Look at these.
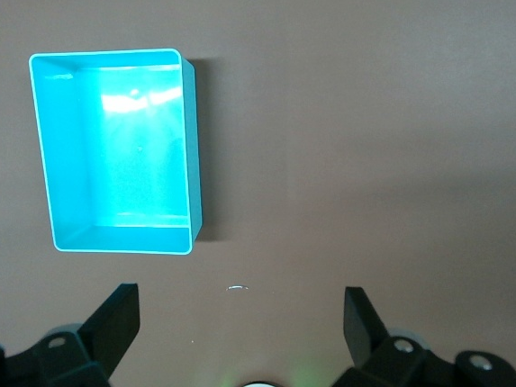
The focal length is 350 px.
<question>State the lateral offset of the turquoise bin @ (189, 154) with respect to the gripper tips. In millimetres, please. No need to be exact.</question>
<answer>112 mm to the left</answer>
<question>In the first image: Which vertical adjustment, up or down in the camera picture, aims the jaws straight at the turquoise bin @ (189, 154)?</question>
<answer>Up</answer>
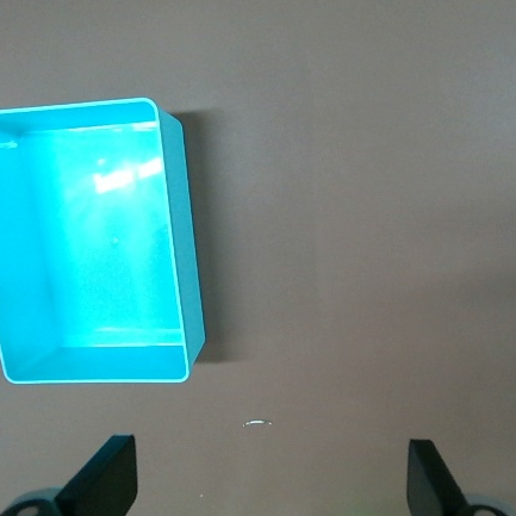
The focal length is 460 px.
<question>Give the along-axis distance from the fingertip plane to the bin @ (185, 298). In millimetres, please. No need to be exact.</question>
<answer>About 395 mm</answer>
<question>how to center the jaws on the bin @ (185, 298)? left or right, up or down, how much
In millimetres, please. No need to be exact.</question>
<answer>130 mm to the left, 19 mm up</answer>
